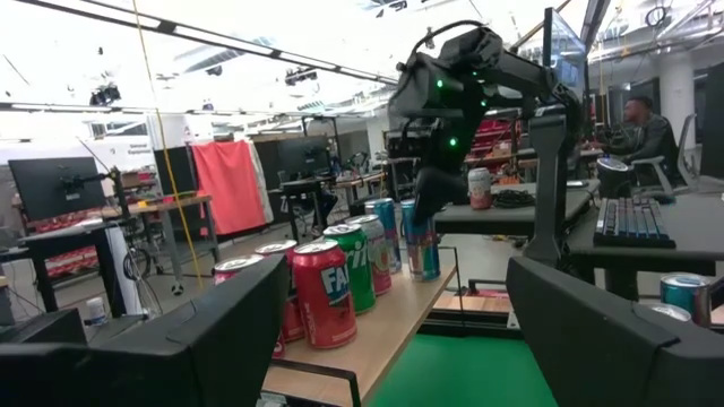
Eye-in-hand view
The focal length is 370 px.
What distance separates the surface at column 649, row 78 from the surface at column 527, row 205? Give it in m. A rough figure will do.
The actual distance between the surface at column 649, row 78 and the surface at column 527, row 205 is close to 4.6 metres.
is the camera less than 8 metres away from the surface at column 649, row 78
Yep.
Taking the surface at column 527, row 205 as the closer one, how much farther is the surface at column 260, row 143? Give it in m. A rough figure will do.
Compared with the surface at column 527, row 205, the surface at column 260, row 143 is farther from the lens by 4.1 metres.
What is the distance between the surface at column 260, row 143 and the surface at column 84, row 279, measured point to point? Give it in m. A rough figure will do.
From the surface at column 260, row 143 to the surface at column 84, row 279 it is 2.6 metres.
